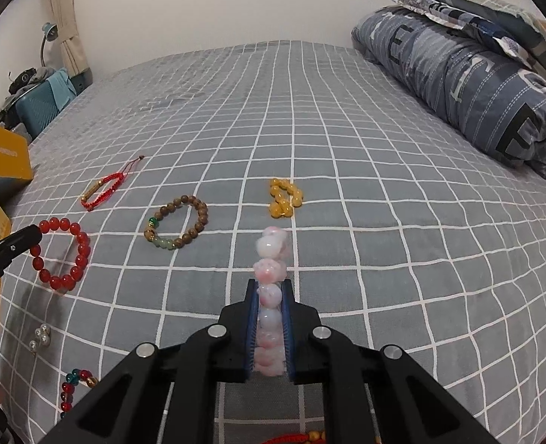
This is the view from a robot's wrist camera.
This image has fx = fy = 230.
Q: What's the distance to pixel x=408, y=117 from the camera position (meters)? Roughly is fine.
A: Approx. 0.41 m
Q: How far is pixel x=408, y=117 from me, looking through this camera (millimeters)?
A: Approx. 413 mm
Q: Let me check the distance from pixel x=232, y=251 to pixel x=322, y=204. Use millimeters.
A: Approx. 96 mm
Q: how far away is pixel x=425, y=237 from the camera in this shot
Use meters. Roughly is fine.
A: Approx. 0.19 m
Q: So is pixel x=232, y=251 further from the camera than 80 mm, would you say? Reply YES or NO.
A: YES
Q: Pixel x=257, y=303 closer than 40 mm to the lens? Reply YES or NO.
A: NO
